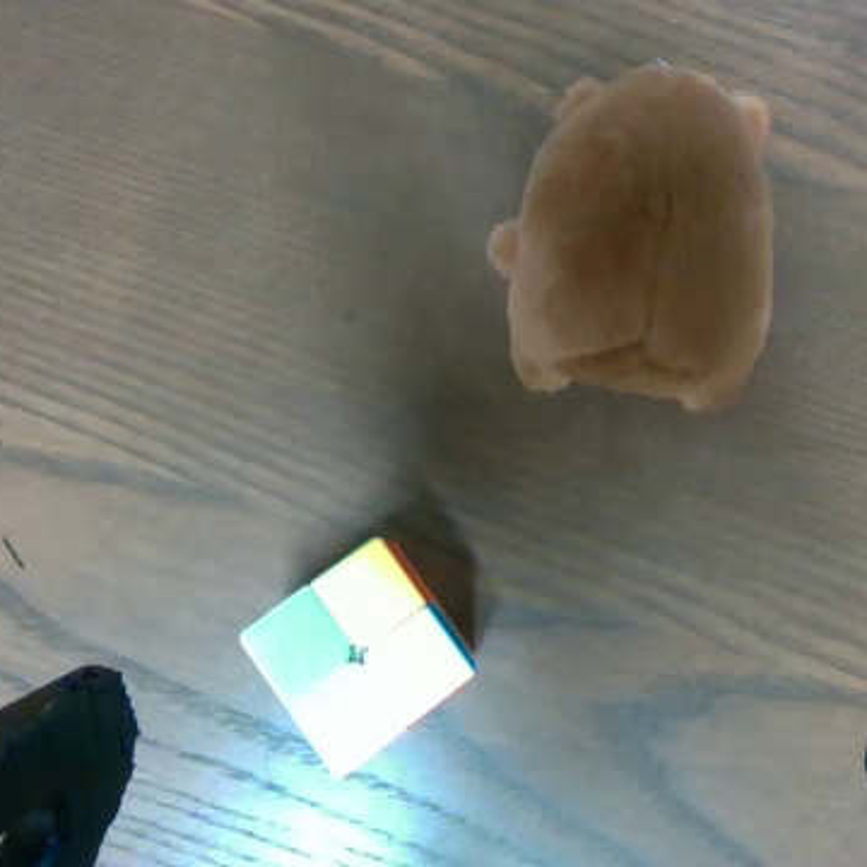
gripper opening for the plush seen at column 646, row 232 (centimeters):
9.7
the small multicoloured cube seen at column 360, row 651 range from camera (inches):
8.8
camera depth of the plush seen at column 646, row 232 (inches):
8.8
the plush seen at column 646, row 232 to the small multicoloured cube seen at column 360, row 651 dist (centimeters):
14.4
